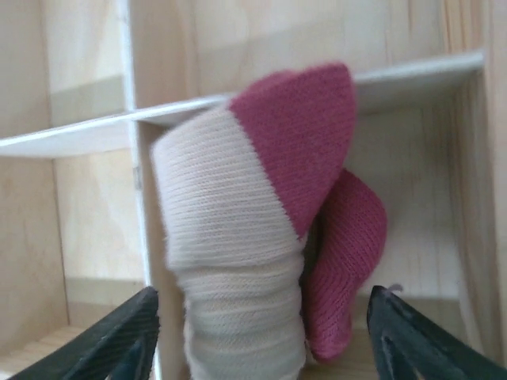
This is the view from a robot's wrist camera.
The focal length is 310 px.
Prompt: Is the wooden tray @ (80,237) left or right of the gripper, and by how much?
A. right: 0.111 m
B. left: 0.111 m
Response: B.

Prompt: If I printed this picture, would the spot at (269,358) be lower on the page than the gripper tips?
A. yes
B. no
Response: A.

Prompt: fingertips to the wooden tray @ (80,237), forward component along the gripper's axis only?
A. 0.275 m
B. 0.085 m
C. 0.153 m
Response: B.

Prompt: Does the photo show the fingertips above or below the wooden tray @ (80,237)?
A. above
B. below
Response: B.

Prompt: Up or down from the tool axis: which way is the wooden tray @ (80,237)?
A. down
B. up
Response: A.

